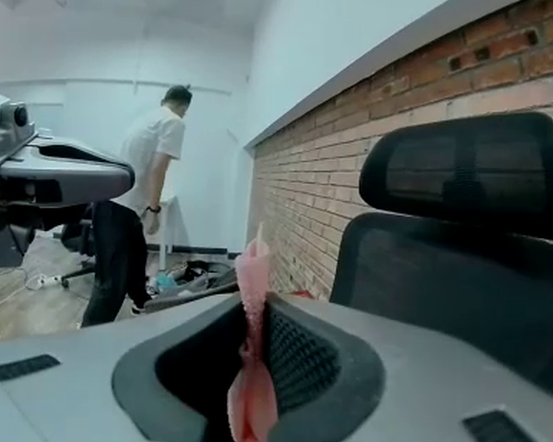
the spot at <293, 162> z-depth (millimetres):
1406
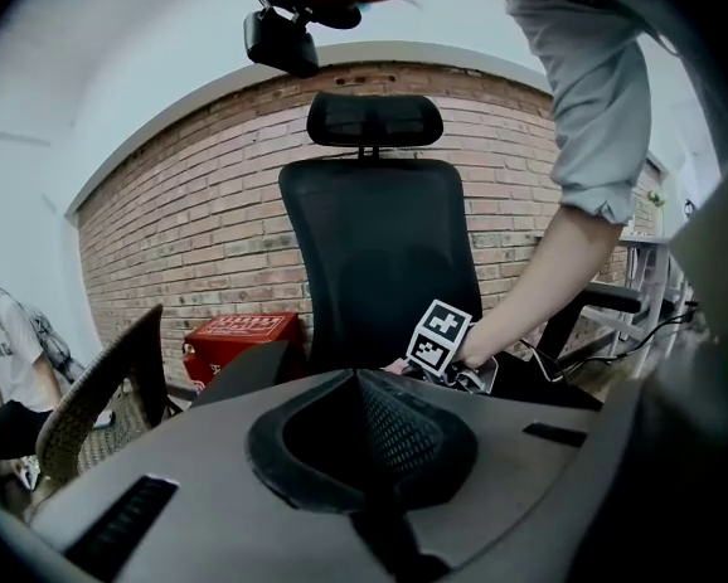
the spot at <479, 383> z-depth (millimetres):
286
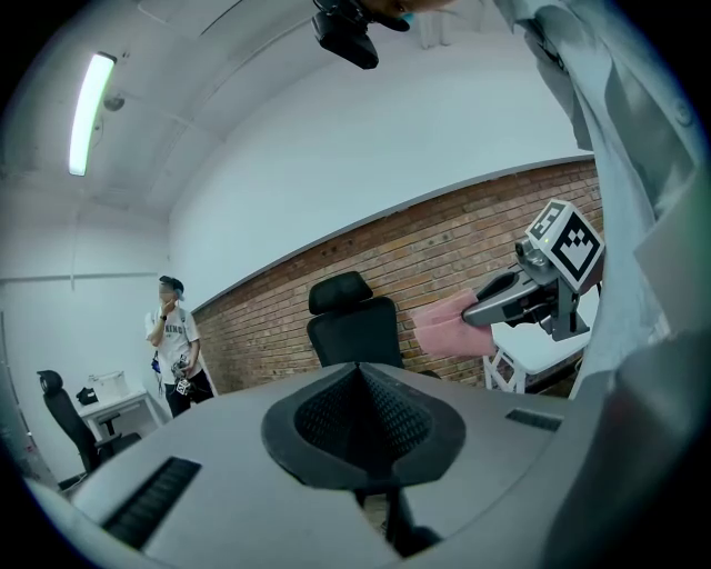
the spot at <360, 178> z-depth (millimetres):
863
